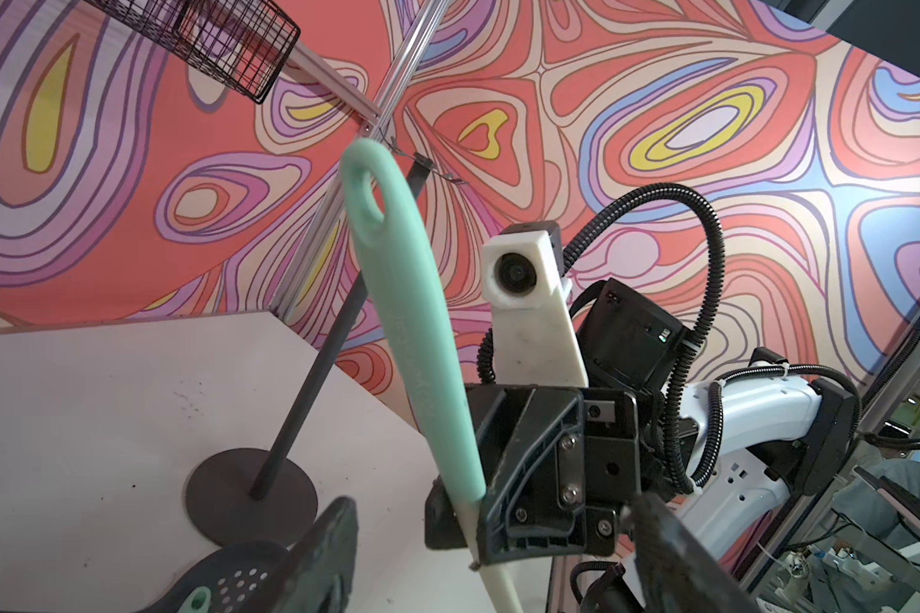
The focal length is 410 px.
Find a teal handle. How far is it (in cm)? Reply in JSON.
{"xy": [390, 241], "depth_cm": 9.8}
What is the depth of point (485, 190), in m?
0.826
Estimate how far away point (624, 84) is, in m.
0.758
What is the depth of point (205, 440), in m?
0.503
